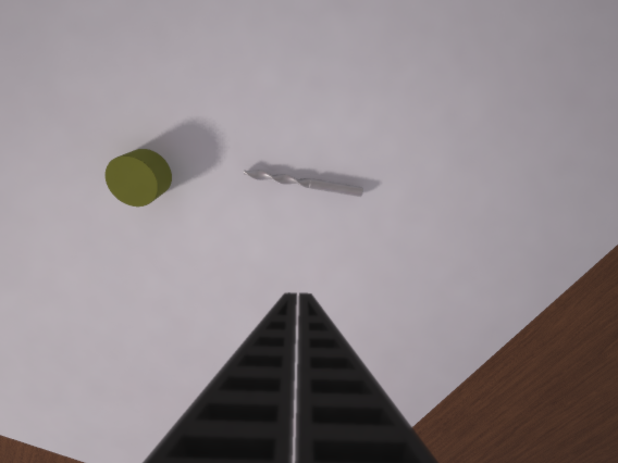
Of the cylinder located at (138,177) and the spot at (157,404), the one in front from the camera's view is the cylinder located at (138,177).
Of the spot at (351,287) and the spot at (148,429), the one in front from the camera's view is the spot at (351,287).
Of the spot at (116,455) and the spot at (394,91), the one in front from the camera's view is the spot at (394,91).
